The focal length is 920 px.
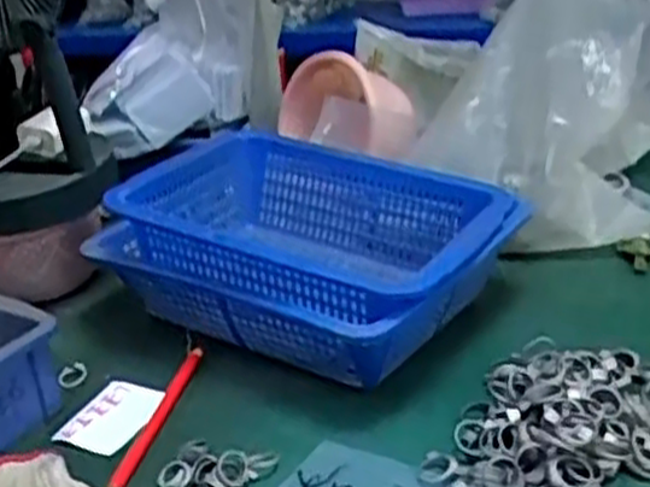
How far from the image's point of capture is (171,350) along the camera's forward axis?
0.74 meters

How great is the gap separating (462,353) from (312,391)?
127mm

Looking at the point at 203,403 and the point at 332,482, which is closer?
the point at 332,482

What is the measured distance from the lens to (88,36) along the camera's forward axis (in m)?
1.05

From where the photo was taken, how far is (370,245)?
80.5cm

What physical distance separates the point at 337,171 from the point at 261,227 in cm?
8.9

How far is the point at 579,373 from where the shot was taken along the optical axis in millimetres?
592

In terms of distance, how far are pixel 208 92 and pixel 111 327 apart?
325mm

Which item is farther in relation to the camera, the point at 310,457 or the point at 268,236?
the point at 268,236

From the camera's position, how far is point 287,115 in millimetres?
1004

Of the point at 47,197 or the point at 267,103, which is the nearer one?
the point at 47,197

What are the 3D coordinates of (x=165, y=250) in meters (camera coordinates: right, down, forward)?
(-0.120, 0.005, 0.690)

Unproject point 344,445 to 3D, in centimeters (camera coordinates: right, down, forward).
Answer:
(1.2, 12.8, 58.4)

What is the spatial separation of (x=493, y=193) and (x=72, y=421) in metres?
0.36

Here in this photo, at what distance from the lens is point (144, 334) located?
2.545 ft

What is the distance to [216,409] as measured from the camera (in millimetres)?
644

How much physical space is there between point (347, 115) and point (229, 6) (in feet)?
0.64

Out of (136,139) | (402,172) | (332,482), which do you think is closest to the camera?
(332,482)

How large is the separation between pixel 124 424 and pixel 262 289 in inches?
5.28

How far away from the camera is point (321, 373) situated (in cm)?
65.8

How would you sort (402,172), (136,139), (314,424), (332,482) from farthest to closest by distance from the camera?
(136,139)
(402,172)
(314,424)
(332,482)

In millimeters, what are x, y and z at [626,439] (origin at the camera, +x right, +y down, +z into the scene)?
(176, 115, 542)

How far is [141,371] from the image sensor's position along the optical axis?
708mm
